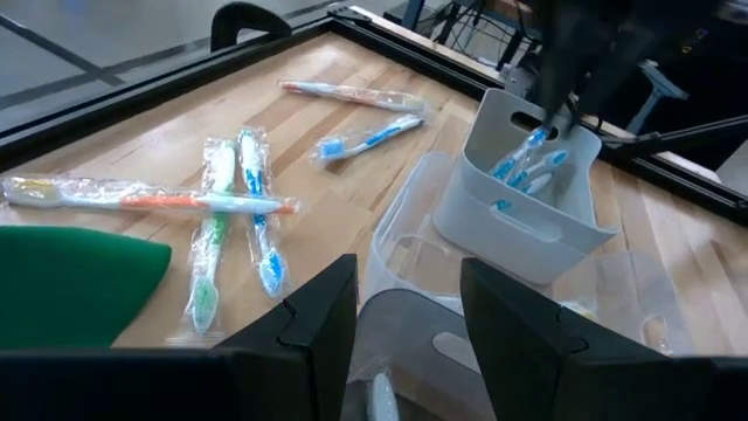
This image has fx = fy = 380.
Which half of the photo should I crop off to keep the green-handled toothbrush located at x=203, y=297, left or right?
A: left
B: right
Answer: B
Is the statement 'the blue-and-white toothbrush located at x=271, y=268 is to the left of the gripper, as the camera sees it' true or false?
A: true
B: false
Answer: A
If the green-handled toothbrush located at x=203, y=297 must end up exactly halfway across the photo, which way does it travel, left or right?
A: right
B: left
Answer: A
